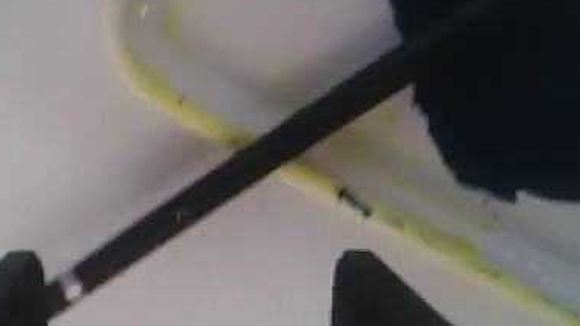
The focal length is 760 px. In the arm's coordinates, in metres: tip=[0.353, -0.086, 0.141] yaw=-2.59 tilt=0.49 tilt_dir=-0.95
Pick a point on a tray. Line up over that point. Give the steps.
Tray: pixel (252, 5)
Going straight down, the gripper lands at: (200, 253)
Gap right in the picture ≈ 0.017 m
Gap up in the picture ≈ 0.081 m
Picture right, in the arm's axes = (cos(yaw), sin(yaw)) = (cos(-2.59), sin(-2.59)) = (-0.852, -0.524)
Picture up, in the arm's axes = (-sin(yaw), cos(yaw)) = (0.524, -0.852)
Move = gap right × picture right + gap up × picture up = 0.017 × (-0.852, -0.524) + 0.081 × (0.524, -0.852) = (0.028, -0.078) m
Goal = tip + move = (0.353, -0.086) + (0.028, -0.078) = (0.381, -0.164) m
Length of the move = √(0.028² + (-0.078)²) = 0.083 m
Lined up already (within 0.02 m)? 0.083 ≥ 0.02, so no
